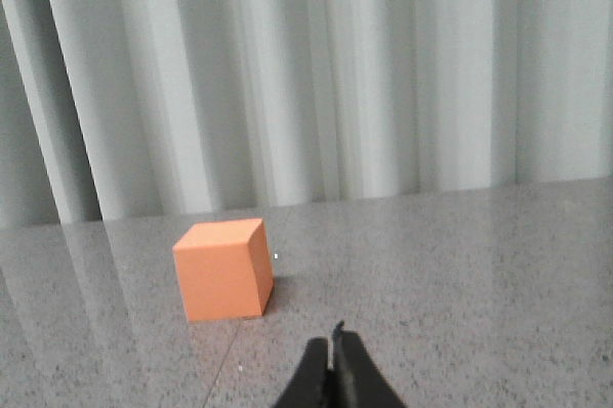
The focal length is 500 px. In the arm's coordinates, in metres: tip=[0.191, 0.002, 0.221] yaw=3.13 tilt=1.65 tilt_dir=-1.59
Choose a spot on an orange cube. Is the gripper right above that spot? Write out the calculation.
Orange cube: at (222, 269)
Going straight down, the gripper lands: below the picture
Gap right in the picture ≈ -0.091 m
Gap up in the picture ≈ 0.260 m
Picture right, in the arm's axes = (cos(yaw), sin(yaw)) = (cos(3.13), sin(3.13)) = (-1.000, 0.012)
Picture up, in the arm's axes = (-sin(yaw), cos(yaw)) = (-0.012, -1.000)
Move = gap right × picture right + gap up × picture up = -0.091 × (-1.000, 0.012) + 0.260 × (-0.012, -1.000) = (0.088, -0.261) m
Goal = tip + move = (0.191, 0.002) + (0.088, -0.261) = (0.279, -0.259) m
Distance to move = √(0.088² + (-0.261)²) = 0.275 m
Lined up (within 0.02 m)? 0.275 ≥ 0.02, so no
